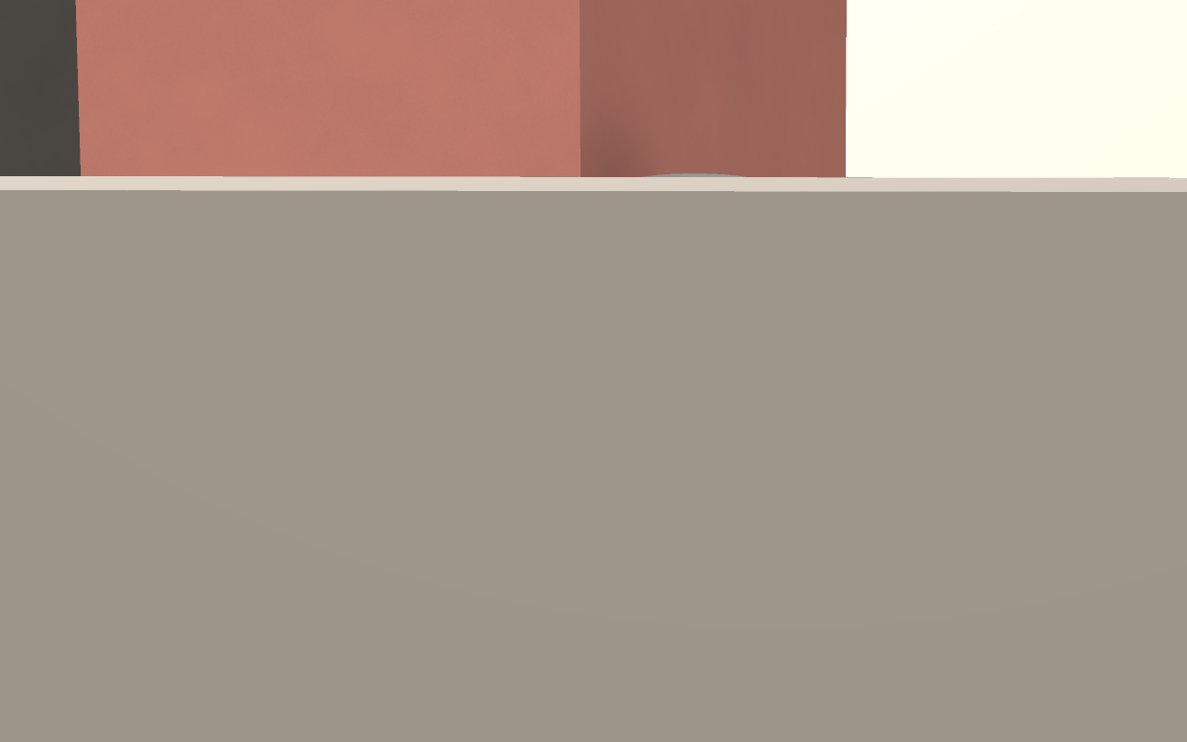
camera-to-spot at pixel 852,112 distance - 17 ft
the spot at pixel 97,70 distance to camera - 6 ft
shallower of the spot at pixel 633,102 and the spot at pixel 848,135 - the spot at pixel 633,102
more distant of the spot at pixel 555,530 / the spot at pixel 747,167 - the spot at pixel 747,167
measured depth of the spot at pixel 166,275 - 4 ft
